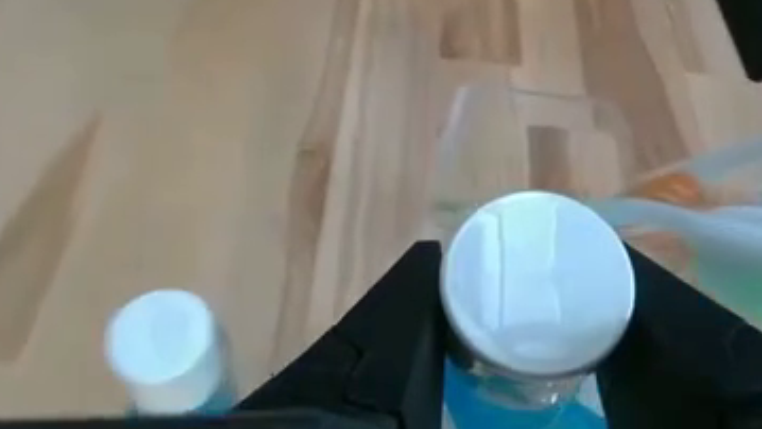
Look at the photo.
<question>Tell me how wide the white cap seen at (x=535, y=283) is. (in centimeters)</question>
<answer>2.3 centimeters</answer>
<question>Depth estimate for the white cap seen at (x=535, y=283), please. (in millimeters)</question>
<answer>Maybe 80 millimeters.</answer>
